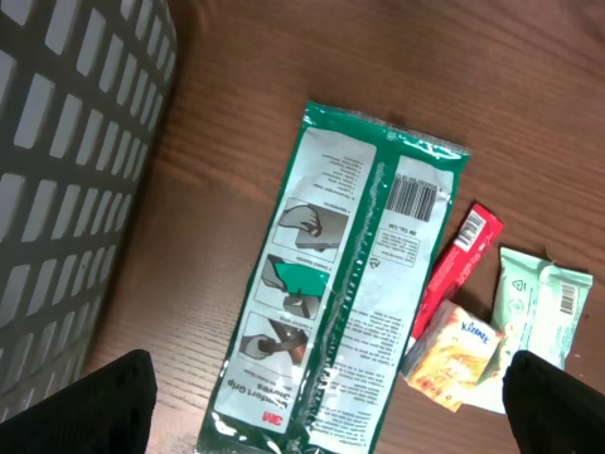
The side of the image the barcode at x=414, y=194 must move toward to reach the green packet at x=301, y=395 is the left.
The answer for where the green packet is vertically in the image relative to the barcode is down.
